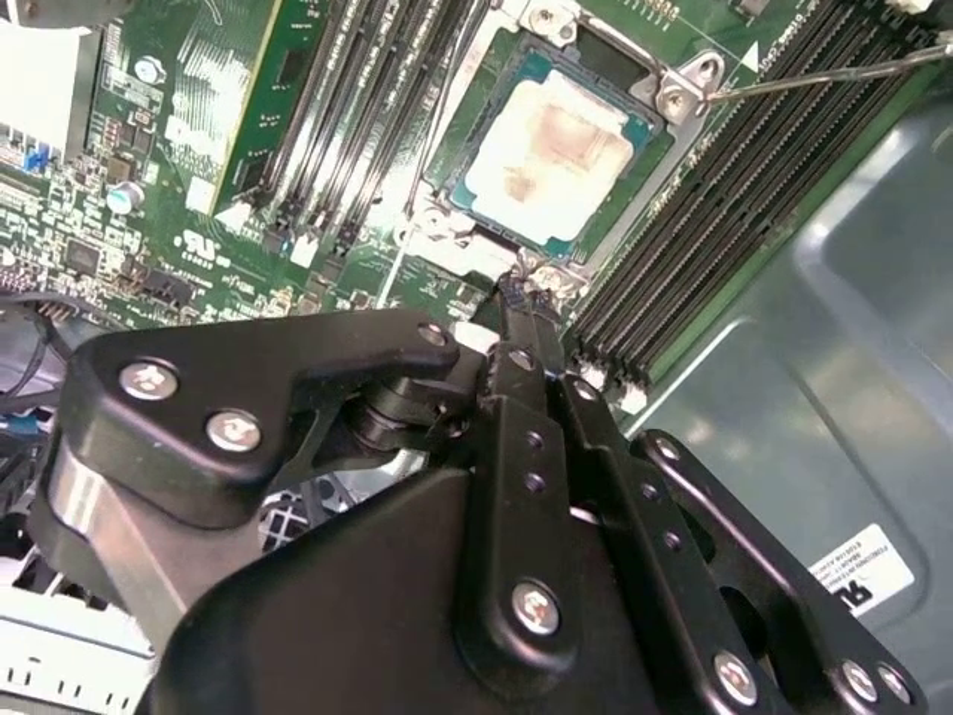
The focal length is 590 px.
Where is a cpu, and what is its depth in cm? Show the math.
Location: (559, 142)
Endpoints: (508, 226), (590, 95)
Span in the image = sqrt((590 - 508)^2 + (226 - 95)^2) = 155 px
Physical span: about 4.7 cm
Distance = focal length * physical span / span in the image = 590 * 4.7 / 155 = 17.9 cm
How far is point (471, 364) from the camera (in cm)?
12.7
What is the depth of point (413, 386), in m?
0.109
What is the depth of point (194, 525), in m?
0.067
